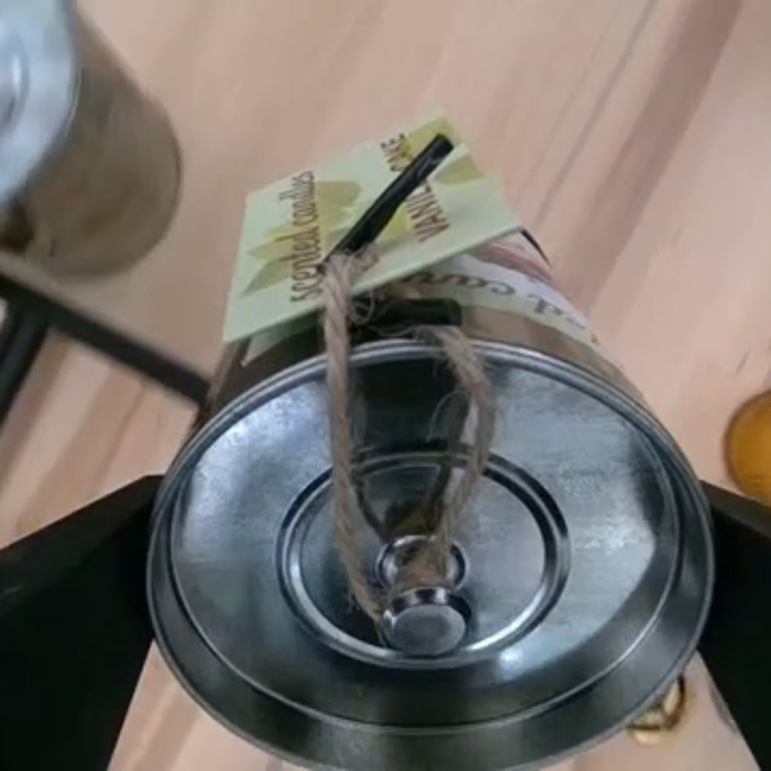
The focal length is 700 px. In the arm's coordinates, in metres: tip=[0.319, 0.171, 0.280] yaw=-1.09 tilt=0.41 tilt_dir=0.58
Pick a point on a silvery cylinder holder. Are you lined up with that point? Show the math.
Silvery cylinder holder: at (427, 538)
Going straight down, the gripper lands at: (421, 513)
Error right in the image ≈ 0.000 m
Error up in the image ≈ 0.000 m
Image right, in the arm's axes = (cos(yaw), sin(yaw)) = (cos(-1.09), sin(-1.09)) = (0.462, -0.887)
Image up, in the arm's axes = (-sin(yaw), cos(yaw)) = (0.887, 0.462)
Move = error right * image right + error up * image up = 0.000 * (0.462, -0.887) + 0.000 * (0.887, 0.462) = (0.000, 0.000) m
Target = tip + move = (0.319, 0.171) + (0.000, 0.000) = (0.319, 0.171) m
Distance to move = sqrt(0.000^2 + 0.000^2) = 0.000 m
Lined up (within 0.02 m)? 0.000 < 0.02, so yes
